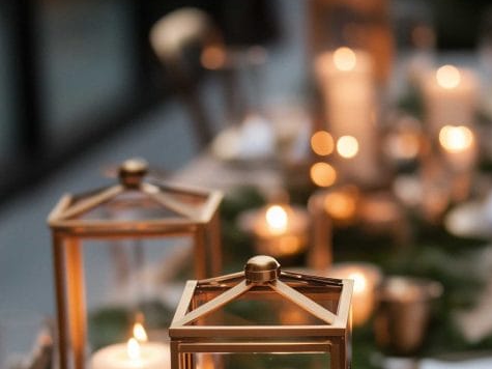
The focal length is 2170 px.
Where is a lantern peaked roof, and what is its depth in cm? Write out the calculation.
Location: (135, 207)
Edges: (50, 214), (220, 201)
Apparent size = √((220 − 50)² + (214 − 201)²) = 170 px
Physical size ≈ 13.7 cm
Depth = focal length × physical size ÷ apparent size = 2170 × 13.7 ÷ 170 = 174.9 cm
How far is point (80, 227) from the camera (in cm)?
173.1
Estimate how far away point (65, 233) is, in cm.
173.9
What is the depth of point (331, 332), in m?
1.41
